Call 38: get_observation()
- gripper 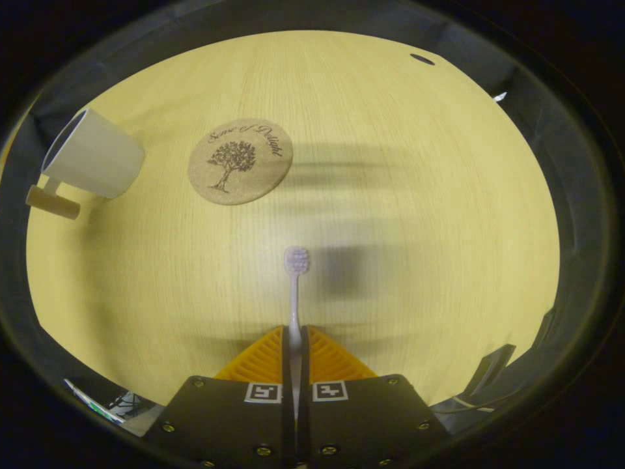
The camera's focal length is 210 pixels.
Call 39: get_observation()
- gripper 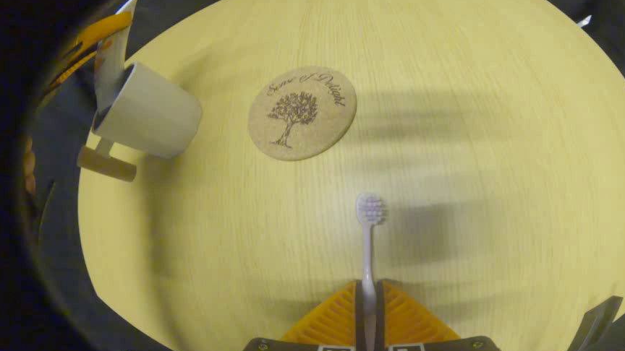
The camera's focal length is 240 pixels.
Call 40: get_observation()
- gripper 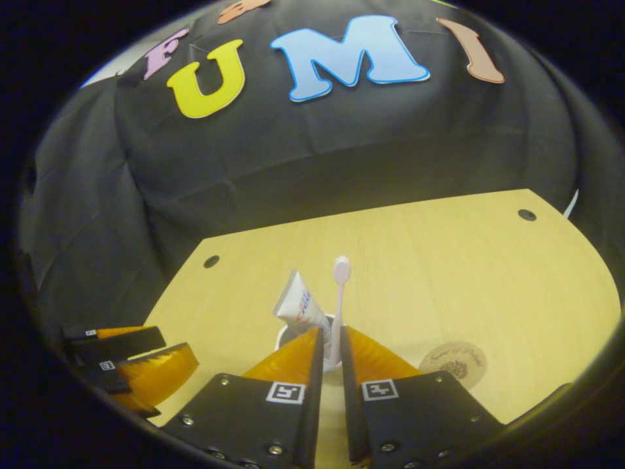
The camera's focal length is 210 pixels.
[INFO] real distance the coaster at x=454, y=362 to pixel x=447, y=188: 49.0 centimeters
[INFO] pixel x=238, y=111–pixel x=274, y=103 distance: 10.7 centimeters
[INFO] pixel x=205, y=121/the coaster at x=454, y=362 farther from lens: pixel x=205, y=121
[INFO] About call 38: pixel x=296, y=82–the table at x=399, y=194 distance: 34.5 centimeters
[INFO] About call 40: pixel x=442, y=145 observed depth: 40.4 centimeters
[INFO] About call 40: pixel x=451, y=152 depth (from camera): 40.9 centimeters
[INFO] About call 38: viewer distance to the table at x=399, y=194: 29.3 centimeters
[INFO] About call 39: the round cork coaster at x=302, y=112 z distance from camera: 33.5 centimeters
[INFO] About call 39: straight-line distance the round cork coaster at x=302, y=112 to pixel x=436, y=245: 27.9 centimeters
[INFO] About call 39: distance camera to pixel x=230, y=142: 37.7 centimeters
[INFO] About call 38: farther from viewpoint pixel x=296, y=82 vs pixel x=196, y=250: pixel x=296, y=82
